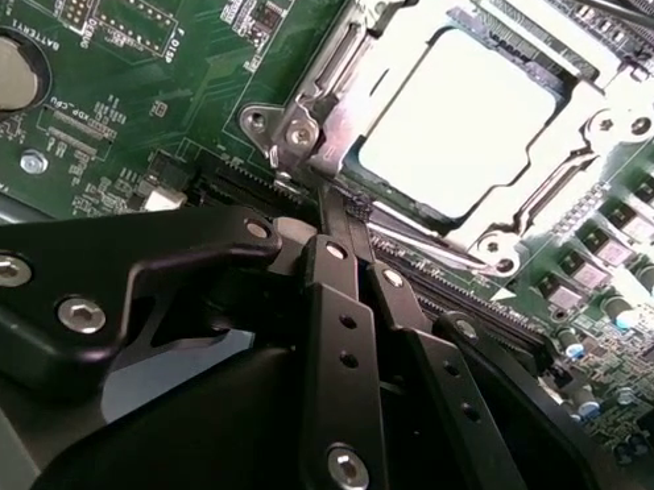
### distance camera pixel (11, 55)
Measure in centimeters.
Around 13.2 centimeters.

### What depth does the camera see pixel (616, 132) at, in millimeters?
It's about 149 millimeters away.

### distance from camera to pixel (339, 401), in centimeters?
About 7.3 centimeters from the camera.

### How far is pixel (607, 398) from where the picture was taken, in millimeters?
212 millimeters.

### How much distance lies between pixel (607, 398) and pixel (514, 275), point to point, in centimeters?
I get 7.6 centimeters.

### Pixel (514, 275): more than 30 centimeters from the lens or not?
nope

